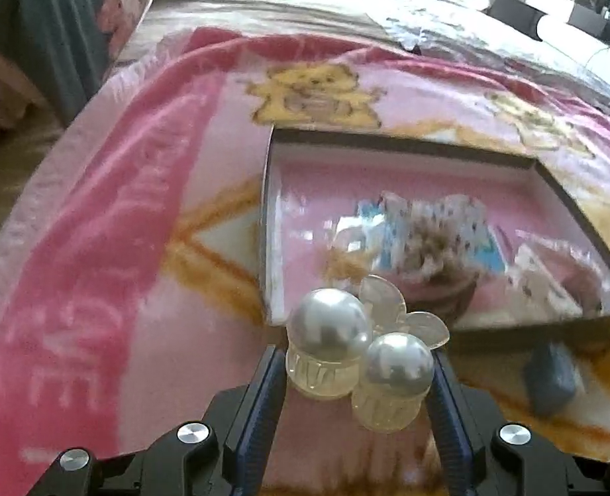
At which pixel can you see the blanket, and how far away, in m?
(42, 300), 0.252 m

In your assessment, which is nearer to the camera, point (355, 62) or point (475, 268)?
point (475, 268)

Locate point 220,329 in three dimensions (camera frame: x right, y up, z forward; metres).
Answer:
(-0.055, -0.052, 0.255)

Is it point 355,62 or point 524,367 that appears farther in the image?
point 355,62

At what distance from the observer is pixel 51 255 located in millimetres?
283

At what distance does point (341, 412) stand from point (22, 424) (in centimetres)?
19.3

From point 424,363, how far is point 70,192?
1.166 ft

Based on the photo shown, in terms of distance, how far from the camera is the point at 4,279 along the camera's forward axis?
254 millimetres

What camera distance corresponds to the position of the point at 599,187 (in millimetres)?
468

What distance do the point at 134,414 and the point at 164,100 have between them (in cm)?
40.5

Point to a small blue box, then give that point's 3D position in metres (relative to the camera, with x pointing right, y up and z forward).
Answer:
(551, 382), at (0.152, -0.084, 0.211)

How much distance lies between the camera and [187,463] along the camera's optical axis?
70 mm

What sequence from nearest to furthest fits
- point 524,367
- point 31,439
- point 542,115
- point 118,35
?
point 31,439, point 524,367, point 118,35, point 542,115

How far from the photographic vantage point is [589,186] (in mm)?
465

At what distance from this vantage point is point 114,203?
33.5cm

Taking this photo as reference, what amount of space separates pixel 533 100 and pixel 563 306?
613 millimetres

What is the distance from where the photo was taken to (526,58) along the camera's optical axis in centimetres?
94.3

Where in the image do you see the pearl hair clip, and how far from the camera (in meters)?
(359, 359), 0.104 meters

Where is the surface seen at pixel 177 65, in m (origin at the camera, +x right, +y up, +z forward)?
(-0.189, 0.260, 0.527)

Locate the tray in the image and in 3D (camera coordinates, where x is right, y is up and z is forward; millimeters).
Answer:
[514, 207], at (220, 45, 388)

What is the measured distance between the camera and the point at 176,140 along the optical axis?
1.365 feet
